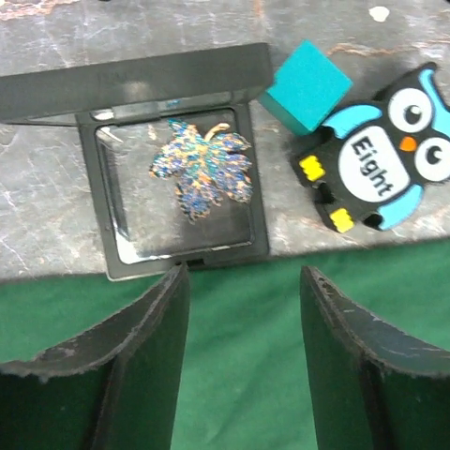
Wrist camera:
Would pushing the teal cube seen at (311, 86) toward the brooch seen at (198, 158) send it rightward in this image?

no

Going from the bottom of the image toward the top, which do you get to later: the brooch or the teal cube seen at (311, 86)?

the teal cube

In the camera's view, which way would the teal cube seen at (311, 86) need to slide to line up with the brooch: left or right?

left

